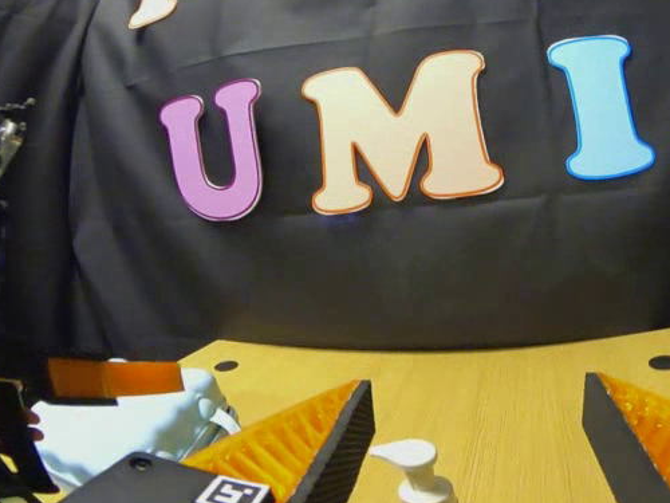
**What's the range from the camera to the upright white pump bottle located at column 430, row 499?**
about 11.6 in

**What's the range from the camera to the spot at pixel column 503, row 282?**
about 30.5 in

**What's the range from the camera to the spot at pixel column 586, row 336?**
about 29.1 in

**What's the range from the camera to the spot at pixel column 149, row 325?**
about 45.3 in

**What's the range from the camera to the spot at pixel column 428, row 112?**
about 30.5 in

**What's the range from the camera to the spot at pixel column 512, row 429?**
about 21.5 in

